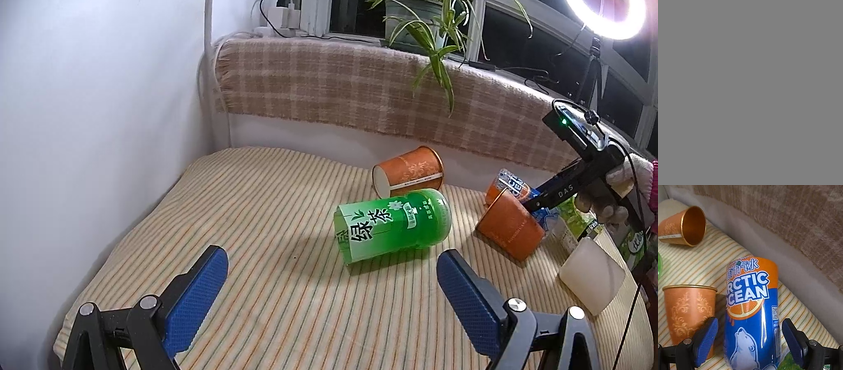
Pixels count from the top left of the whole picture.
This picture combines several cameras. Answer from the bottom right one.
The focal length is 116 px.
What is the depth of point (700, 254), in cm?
19.4
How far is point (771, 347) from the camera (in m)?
0.096
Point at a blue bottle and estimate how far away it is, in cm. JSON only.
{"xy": [751, 317], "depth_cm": 10.4}
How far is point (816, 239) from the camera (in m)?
0.097
